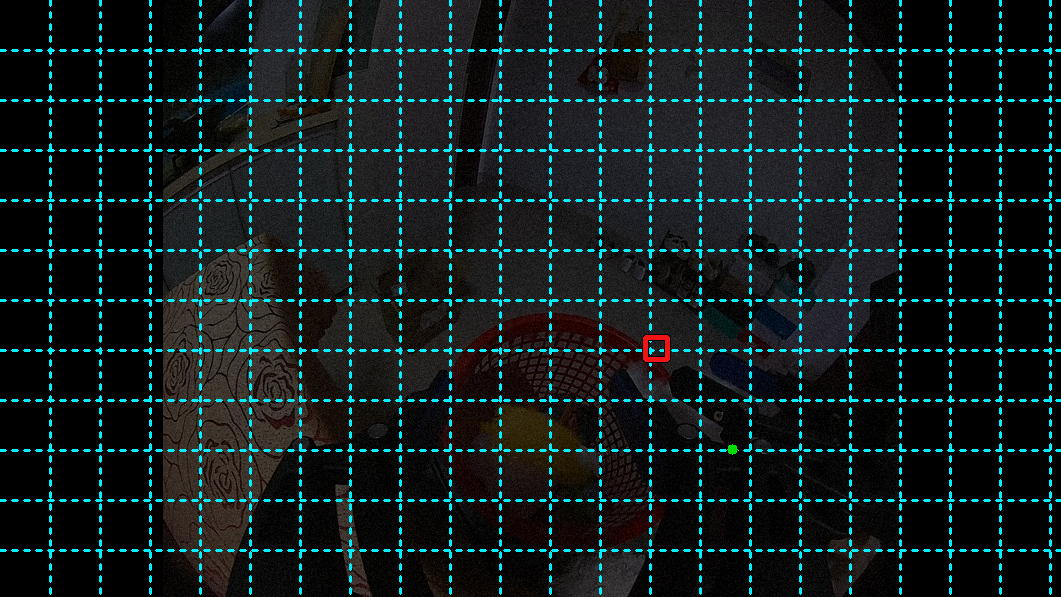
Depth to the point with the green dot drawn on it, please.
Its depth is about 6.4 cm.
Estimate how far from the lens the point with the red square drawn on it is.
It's 120.4 cm away.
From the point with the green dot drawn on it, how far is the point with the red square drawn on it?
The distance is about 126.1 cm.
